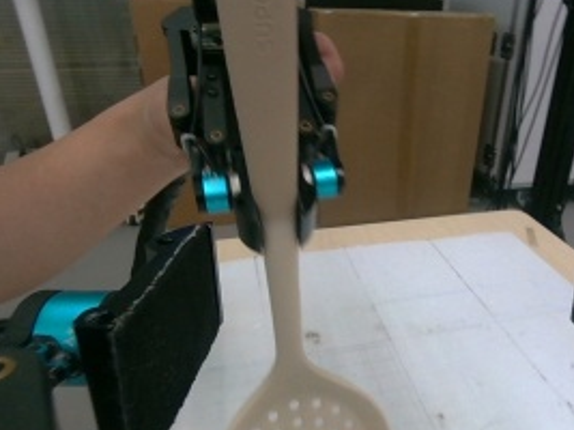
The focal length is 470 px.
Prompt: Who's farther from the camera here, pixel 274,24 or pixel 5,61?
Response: pixel 5,61

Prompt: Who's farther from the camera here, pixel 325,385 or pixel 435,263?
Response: pixel 435,263

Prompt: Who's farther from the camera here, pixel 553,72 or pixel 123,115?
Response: pixel 553,72

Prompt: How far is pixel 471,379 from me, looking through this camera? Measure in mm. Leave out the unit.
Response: 420

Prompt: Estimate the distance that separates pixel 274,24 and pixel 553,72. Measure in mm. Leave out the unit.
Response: 1547

